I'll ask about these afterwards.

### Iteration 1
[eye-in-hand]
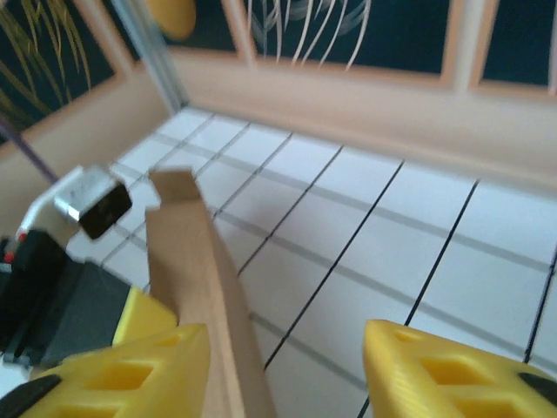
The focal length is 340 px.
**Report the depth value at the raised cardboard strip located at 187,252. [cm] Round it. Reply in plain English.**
That's 26 cm.

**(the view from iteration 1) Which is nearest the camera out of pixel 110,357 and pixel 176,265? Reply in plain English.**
Pixel 110,357 is the nearer one.


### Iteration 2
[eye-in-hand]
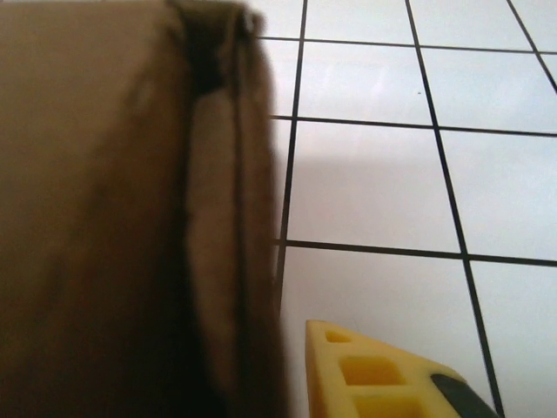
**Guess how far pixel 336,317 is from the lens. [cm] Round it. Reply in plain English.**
That's 17 cm.

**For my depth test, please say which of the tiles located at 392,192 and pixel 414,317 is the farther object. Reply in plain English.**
The tiles located at 392,192, it's more distant.

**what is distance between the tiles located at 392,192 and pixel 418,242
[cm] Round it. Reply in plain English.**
I get 4 cm.


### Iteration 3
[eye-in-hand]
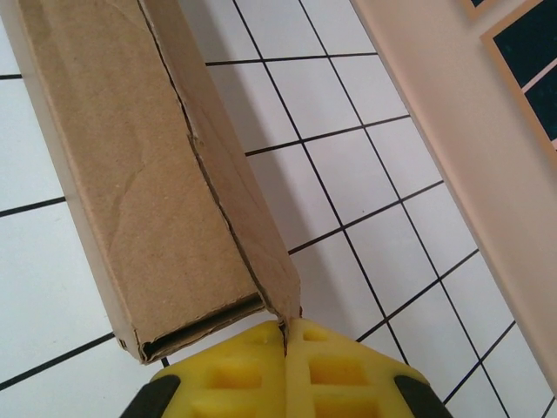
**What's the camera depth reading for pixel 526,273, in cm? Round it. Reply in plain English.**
Approximately 44 cm.

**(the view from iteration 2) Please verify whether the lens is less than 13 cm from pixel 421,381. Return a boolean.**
True

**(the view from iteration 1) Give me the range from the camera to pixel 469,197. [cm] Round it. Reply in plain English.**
About 43 cm from the camera.

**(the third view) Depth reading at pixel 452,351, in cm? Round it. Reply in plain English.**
37 cm or so.

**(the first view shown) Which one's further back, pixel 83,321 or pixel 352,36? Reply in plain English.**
Pixel 352,36.

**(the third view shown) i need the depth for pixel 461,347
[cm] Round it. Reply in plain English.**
38 cm, roughly.

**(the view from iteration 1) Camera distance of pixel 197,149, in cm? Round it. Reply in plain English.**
Around 64 cm.

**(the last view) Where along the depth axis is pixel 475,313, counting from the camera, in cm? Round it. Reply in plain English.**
The depth is 40 cm.

